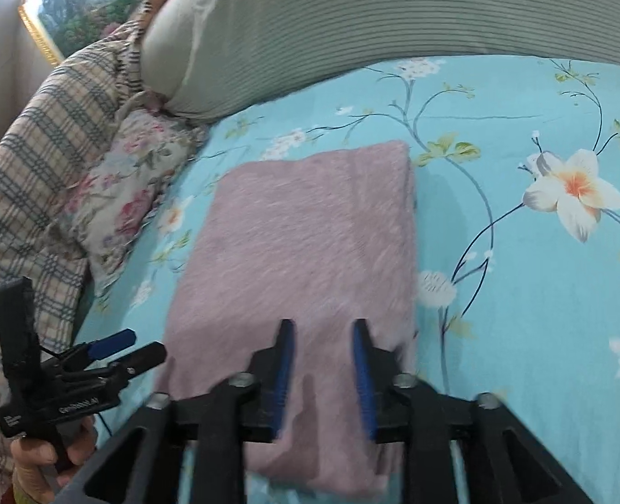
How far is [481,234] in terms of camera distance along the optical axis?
19.9 centimetres

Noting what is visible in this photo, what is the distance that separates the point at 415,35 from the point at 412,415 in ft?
1.58

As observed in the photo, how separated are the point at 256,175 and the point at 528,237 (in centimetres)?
28.4

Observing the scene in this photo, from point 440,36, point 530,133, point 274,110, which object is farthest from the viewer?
point 274,110

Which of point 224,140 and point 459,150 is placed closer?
point 459,150

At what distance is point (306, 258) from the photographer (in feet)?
0.68

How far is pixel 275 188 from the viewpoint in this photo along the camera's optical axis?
28.2cm

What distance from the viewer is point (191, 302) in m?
0.24

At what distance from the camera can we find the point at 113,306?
410 mm

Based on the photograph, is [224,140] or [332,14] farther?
[224,140]

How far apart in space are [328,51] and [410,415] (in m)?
0.51

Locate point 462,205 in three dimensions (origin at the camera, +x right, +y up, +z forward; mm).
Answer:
(136, 42, 222)

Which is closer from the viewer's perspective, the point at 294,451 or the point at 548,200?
the point at 294,451

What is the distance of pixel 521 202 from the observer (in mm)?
194

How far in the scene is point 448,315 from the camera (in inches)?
6.96

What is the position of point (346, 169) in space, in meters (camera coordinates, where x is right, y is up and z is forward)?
(0.032, 0.074, 0.244)

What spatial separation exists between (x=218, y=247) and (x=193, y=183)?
299mm

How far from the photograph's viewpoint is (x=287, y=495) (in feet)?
0.46

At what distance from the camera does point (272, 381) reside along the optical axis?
0.08 metres

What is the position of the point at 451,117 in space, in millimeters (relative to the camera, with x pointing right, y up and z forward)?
(165, 160, 275)

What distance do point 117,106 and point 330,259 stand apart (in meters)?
0.71

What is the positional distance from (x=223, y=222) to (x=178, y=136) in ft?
1.50

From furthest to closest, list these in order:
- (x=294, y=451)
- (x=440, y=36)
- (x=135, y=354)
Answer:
(x=440, y=36)
(x=135, y=354)
(x=294, y=451)
